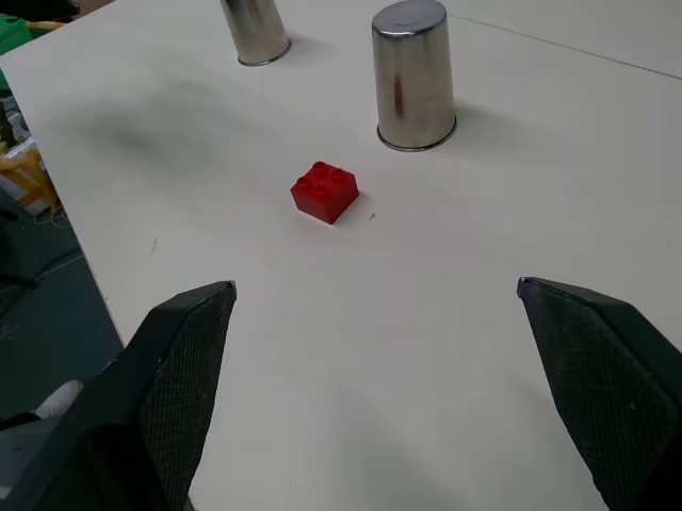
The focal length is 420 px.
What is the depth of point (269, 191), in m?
0.304
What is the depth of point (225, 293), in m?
0.097
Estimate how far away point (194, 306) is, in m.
0.078
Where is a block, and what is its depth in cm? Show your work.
Pixel: (325, 193)
Opposite edges: (305, 212), (343, 170)
Apparent size = sqrt((343 - 305)**2 + (212 - 170)**2) = 57 px
Actual size ~ 3.7 cm
Distance = focal length * actual size / apparent size = 420 * 3.7 / 57 = 27.3 cm
